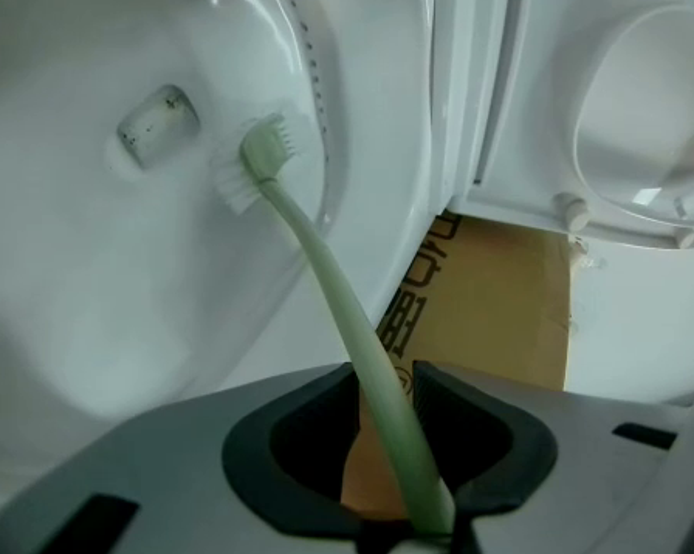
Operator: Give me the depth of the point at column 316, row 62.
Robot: 0.166 metres
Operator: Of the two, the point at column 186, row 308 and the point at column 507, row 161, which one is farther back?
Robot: The point at column 186, row 308
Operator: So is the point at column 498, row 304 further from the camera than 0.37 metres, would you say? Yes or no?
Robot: No
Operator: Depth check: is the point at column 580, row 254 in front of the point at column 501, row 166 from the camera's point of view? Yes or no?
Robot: No
